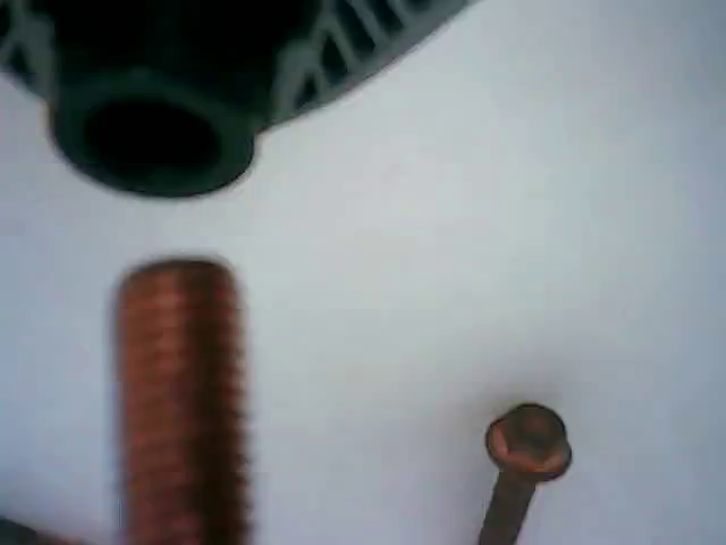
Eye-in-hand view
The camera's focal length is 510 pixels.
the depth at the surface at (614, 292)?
~9.4 in

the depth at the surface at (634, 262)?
~9.5 in

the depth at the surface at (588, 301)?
~9.5 in

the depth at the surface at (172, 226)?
~10.5 in

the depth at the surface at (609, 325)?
~9.4 in

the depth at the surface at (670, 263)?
~9.4 in

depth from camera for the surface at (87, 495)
~8.4 in

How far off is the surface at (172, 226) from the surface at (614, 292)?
~8.6 in

